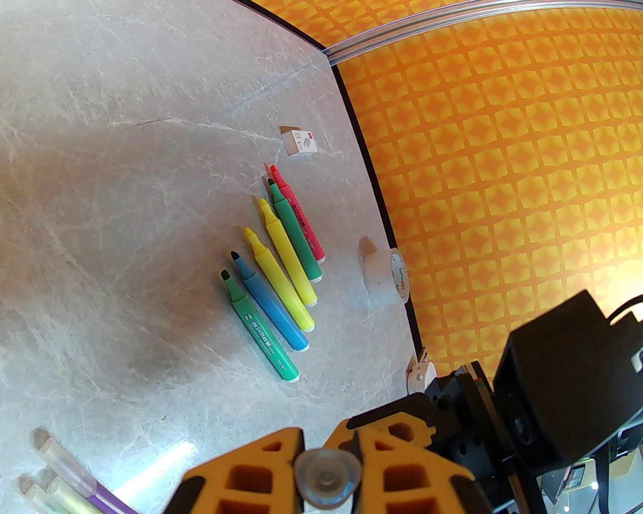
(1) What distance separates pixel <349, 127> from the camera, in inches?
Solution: about 24.1 inches
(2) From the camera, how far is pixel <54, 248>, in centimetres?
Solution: about 14.5 centimetres
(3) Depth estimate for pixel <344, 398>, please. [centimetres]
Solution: about 39.5 centimetres
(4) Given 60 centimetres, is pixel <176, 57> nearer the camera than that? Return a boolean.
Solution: true
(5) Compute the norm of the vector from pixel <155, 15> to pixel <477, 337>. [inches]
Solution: about 32.7 inches
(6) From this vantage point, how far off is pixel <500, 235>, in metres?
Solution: about 0.638 metres
